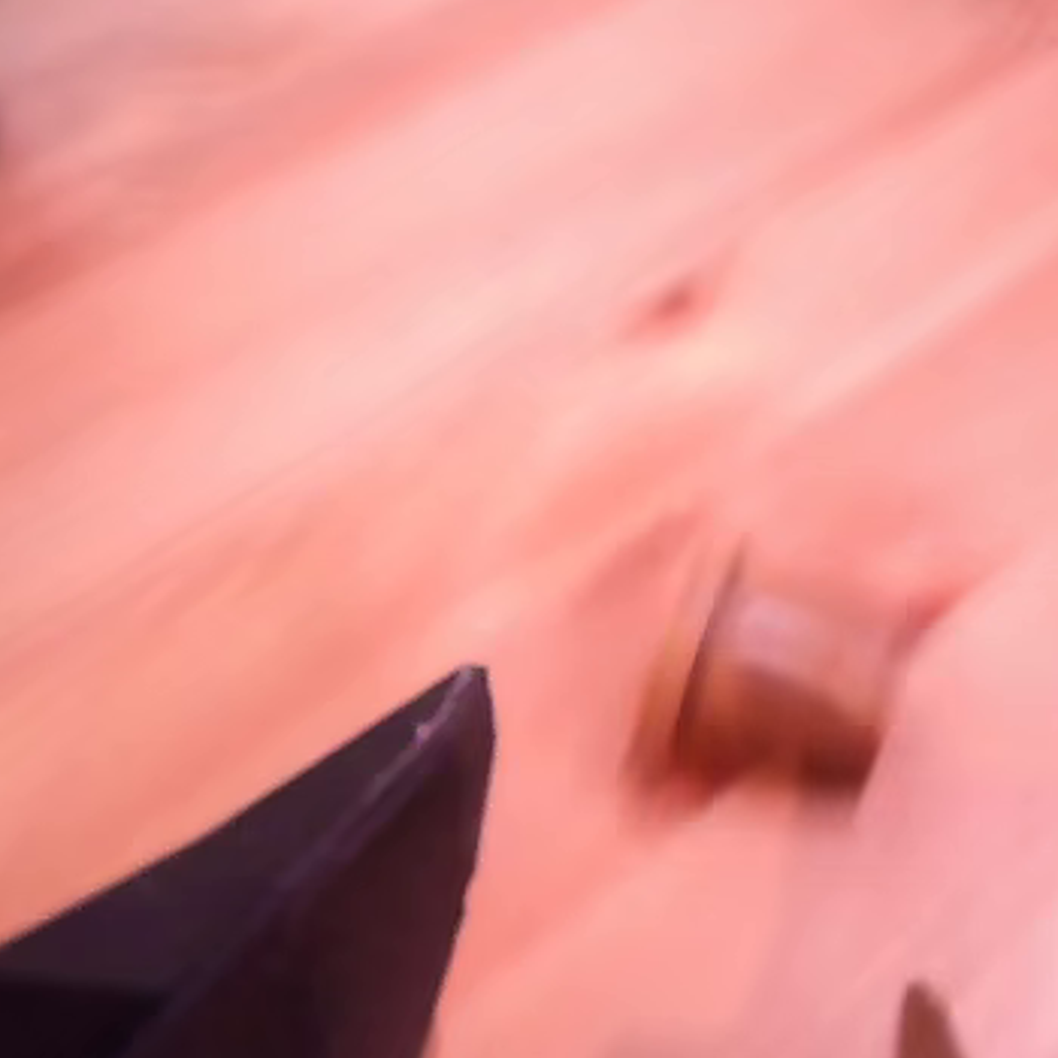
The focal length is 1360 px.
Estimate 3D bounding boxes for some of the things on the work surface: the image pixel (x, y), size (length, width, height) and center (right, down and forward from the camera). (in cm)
1. small brown wooden block: [787, 678], [4.3, 2.5, 2.8], [3.5, 2.0, 18.8] cm

